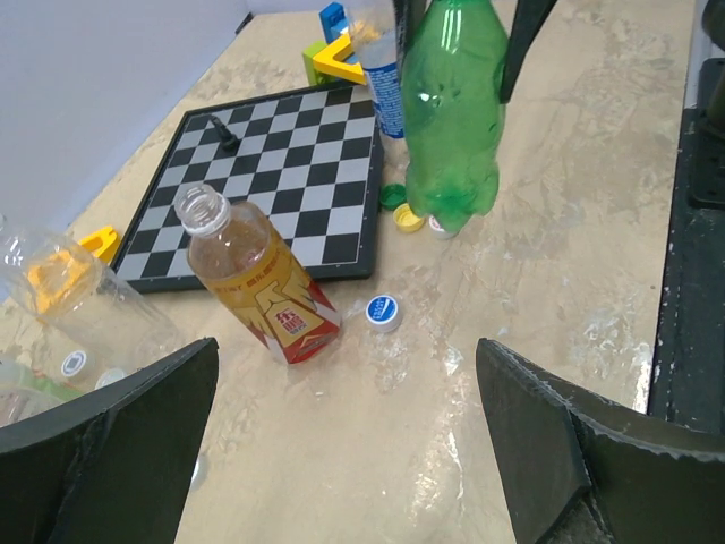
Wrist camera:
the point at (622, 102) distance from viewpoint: 47.0 cm.
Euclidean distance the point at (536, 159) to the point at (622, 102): 11.9 cm.
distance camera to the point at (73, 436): 7.5 cm.
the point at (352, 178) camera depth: 47.9 cm.
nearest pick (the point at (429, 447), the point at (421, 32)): The point at (421, 32).
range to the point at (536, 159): 45.7 cm.
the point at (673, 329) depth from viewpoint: 32.7 cm.
